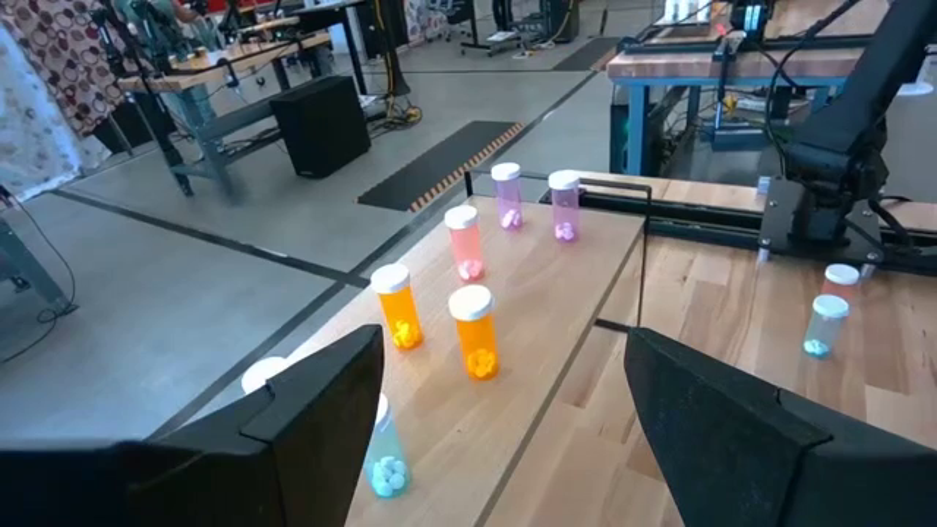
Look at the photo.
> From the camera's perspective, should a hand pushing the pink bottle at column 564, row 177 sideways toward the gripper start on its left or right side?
Right
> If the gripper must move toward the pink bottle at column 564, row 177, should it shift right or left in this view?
Right
